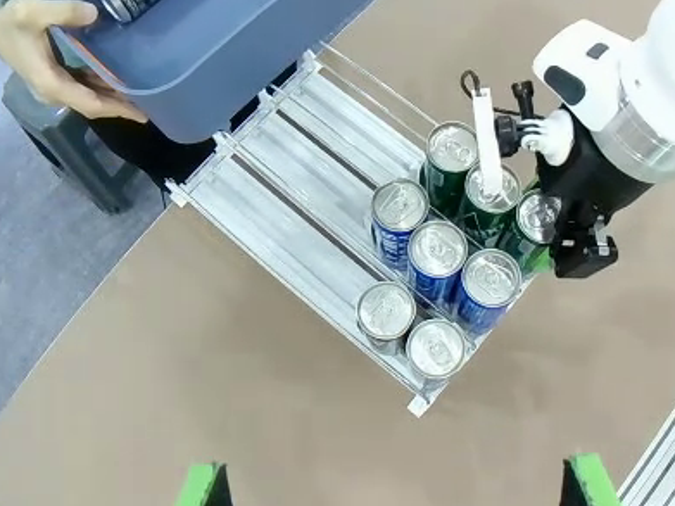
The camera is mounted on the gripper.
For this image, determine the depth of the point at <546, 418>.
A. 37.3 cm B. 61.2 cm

B. 61.2 cm

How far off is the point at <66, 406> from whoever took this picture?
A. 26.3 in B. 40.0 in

A. 26.3 in

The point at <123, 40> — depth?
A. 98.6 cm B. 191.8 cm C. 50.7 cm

C. 50.7 cm

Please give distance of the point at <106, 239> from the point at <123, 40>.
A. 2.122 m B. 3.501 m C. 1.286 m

C. 1.286 m

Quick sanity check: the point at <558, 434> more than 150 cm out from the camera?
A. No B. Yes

A. No

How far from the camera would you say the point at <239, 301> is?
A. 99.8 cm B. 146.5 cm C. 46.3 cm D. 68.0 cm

D. 68.0 cm

